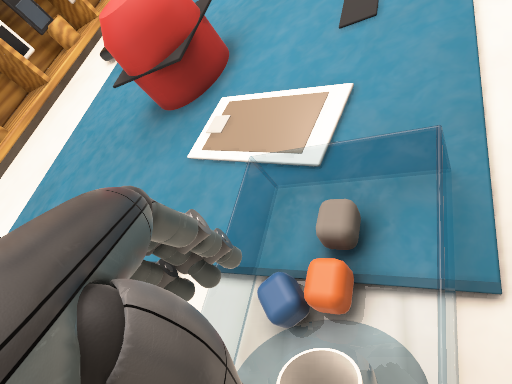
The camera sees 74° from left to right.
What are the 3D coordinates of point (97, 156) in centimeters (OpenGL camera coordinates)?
(-49.0, 11.0, -104.6)

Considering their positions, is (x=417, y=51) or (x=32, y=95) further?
(x=32, y=95)

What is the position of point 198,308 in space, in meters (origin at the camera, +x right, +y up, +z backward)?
(-0.091, -0.184, -0.534)

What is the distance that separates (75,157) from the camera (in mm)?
1140

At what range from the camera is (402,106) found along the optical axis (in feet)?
1.72

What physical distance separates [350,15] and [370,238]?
52.1 cm

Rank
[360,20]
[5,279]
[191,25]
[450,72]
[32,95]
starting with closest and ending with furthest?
[5,279] → [450,72] → [360,20] → [191,25] → [32,95]

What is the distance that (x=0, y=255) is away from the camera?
0.242ft

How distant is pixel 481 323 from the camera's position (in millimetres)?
337

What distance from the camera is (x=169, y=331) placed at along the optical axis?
84 millimetres

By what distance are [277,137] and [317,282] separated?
0.31 meters

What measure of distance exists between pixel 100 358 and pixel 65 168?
1225mm

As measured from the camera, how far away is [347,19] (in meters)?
0.72

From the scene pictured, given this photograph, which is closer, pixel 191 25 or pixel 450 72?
pixel 450 72

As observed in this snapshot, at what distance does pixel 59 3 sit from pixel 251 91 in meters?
1.85

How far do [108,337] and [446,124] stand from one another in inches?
19.90

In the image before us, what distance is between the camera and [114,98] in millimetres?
1251

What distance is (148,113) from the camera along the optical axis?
1016mm

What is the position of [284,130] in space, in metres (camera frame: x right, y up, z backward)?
(0.053, 0.114, -0.626)

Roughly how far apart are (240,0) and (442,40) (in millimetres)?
763

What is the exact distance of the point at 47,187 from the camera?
1.13 m

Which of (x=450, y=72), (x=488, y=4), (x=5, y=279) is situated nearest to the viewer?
(x=5, y=279)

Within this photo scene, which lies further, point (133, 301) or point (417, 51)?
point (417, 51)
